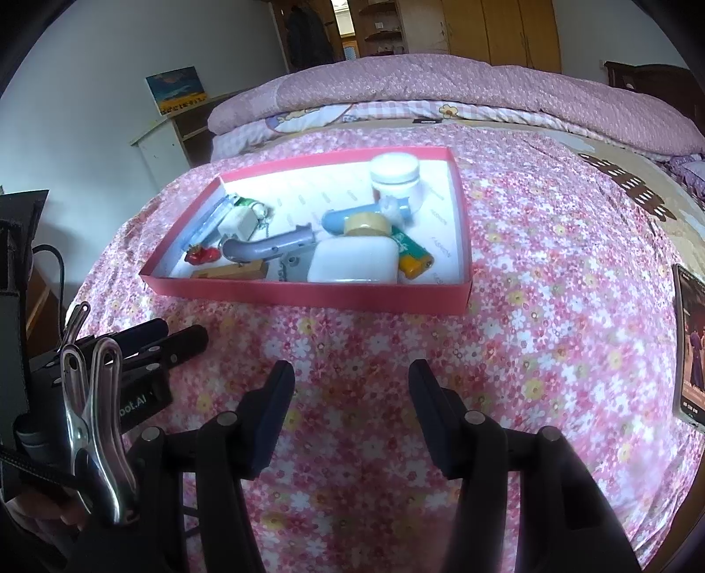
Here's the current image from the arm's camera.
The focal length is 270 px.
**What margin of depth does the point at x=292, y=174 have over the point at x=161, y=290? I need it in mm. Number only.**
71

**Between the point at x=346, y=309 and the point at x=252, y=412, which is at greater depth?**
point at x=346, y=309

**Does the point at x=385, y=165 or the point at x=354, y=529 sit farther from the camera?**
point at x=385, y=165

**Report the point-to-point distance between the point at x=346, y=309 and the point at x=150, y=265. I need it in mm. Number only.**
208

